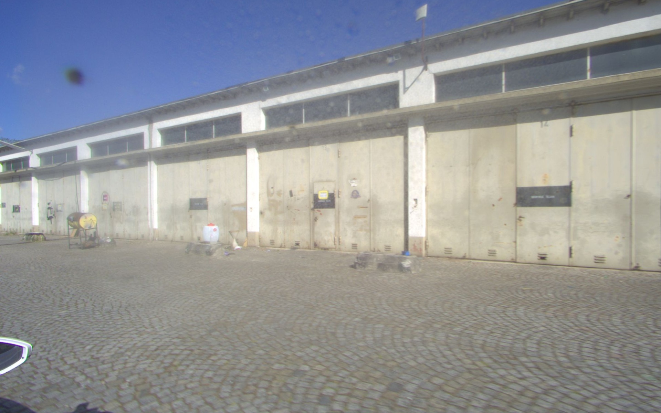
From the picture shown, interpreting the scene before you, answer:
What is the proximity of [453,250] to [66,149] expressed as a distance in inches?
861

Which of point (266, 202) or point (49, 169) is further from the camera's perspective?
point (49, 169)

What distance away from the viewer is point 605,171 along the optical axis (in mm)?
7397

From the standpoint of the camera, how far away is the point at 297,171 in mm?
11399

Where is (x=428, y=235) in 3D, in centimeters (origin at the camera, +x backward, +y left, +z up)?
(-928, -268, -61)

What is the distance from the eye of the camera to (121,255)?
34.1 ft

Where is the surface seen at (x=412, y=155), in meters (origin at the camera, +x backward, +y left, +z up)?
(-9.33, -2.26, 1.52)

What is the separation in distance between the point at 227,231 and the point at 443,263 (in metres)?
8.28

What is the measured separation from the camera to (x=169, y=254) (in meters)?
10.5

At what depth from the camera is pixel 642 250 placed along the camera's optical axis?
7075mm

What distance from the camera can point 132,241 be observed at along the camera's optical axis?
14394 mm

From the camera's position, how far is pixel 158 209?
15.2 m

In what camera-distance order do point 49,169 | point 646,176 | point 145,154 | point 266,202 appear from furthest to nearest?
1. point 49,169
2. point 145,154
3. point 266,202
4. point 646,176

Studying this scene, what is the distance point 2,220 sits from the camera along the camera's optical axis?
79.3ft

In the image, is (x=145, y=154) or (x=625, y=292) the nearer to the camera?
(x=625, y=292)

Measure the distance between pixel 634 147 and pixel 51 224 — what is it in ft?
89.1

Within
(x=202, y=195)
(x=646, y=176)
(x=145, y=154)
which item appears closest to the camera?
(x=646, y=176)

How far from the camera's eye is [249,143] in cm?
1228

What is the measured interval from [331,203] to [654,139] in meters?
7.79

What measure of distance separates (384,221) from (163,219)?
411 inches

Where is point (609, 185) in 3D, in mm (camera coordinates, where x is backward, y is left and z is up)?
(-7366, -6065, 570)

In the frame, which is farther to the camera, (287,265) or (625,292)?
(287,265)

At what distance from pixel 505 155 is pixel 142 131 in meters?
15.2
